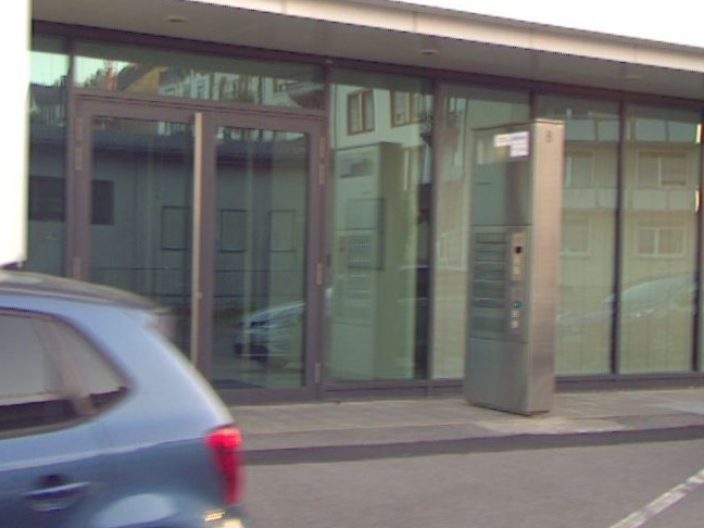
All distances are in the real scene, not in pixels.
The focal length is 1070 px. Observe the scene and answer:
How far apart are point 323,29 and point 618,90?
460 centimetres

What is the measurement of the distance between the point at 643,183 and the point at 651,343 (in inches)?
1276

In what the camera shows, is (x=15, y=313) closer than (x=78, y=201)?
Yes

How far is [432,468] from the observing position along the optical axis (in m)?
7.47

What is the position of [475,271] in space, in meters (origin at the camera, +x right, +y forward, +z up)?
(1.12, 10.64, -0.06)

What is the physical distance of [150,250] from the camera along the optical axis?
25.9 meters

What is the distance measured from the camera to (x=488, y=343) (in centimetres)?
1034

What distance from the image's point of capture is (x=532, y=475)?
762cm

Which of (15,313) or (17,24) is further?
(17,24)

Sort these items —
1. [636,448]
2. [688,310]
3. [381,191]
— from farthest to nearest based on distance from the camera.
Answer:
1. [688,310]
2. [381,191]
3. [636,448]

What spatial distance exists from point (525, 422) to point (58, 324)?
6.96 m

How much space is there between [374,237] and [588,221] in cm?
3974

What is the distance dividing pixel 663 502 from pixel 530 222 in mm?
3385

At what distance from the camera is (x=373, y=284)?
38.4ft

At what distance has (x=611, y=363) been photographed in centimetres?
1289

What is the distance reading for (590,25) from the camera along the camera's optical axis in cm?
1048

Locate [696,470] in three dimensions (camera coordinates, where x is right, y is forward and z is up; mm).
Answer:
(2360, 8233, -1412)

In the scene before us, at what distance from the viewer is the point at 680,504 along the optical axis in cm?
732

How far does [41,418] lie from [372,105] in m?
57.8

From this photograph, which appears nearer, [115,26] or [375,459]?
[375,459]

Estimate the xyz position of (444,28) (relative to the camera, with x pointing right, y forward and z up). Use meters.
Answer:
(0.76, 9.72, 1.97)

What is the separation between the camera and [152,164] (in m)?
25.9

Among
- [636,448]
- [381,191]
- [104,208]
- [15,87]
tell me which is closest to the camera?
[15,87]
